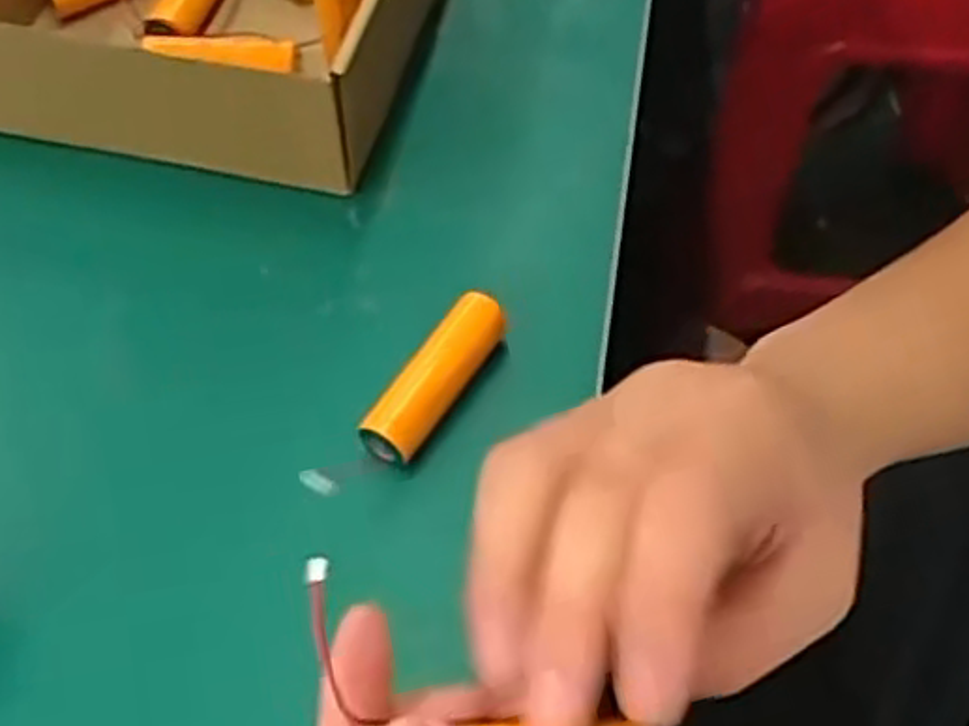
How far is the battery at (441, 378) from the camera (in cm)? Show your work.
Endpoints: (497, 301), (377, 457)
True size ≈ 7.4 cm
Size in the image = √((497 - 377)² + (457 - 301)²) = 197 px
Focal length ≈ 1120 px
Depth = focal length × true size / size in the image = 1120 × 7.4 / 197 = 42.1 cm
